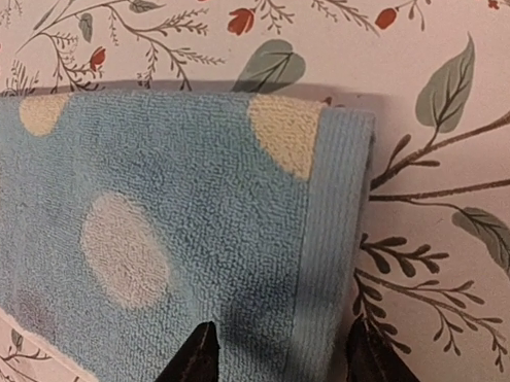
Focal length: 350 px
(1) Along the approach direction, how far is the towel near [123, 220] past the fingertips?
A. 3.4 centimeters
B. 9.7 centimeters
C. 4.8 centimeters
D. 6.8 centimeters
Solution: A.
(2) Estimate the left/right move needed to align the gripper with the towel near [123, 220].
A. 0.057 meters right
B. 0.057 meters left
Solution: B.
